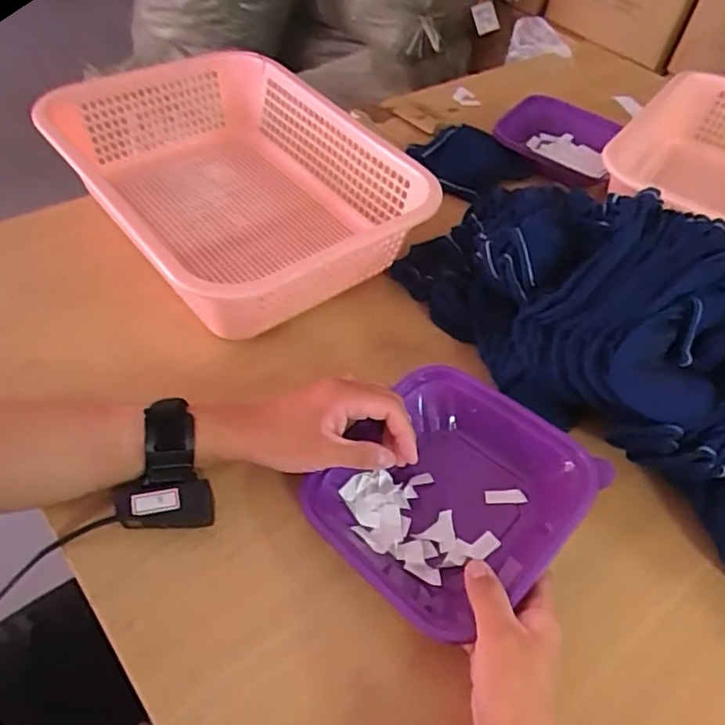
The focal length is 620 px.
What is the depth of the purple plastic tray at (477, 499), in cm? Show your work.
Edge pixels: (536, 414), (372, 587)
Real size ≈ 18.9 cm
Size in the image = √((536 − 372)² + (587 − 414)²) = 238 px
Depth = focal length × real size ÷ size in the image = 620 × 18.9 ÷ 238 = 49.2 cm
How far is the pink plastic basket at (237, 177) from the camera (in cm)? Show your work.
Edge pixels: (32, 113), (440, 201)
Real size ≈ 46.9 cm
Size in the image = √((440 − 32)² + (201 − 113)²) = 417 px
Depth = focal length × real size ÷ size in the image = 620 × 46.9 ÷ 417 = 69.7 cm
